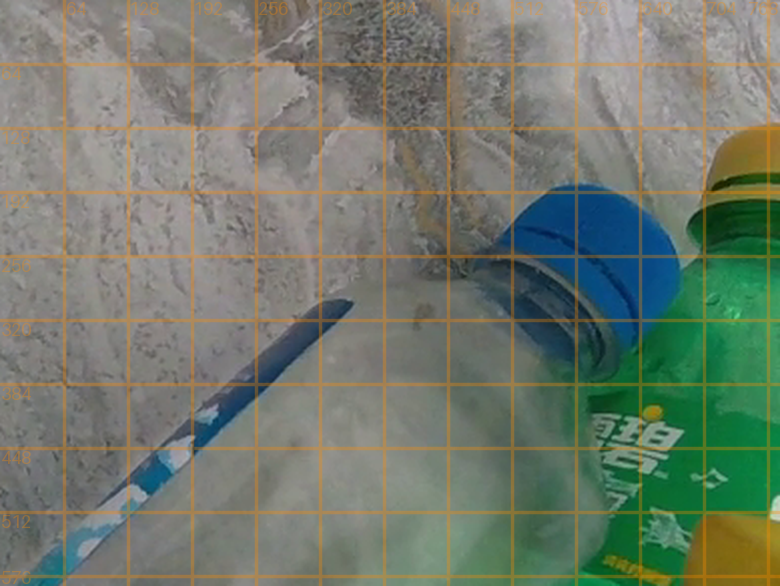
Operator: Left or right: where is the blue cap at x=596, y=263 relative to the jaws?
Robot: right
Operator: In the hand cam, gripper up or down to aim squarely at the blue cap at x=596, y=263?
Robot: up
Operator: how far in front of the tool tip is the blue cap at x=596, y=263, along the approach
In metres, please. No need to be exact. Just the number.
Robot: 0.05
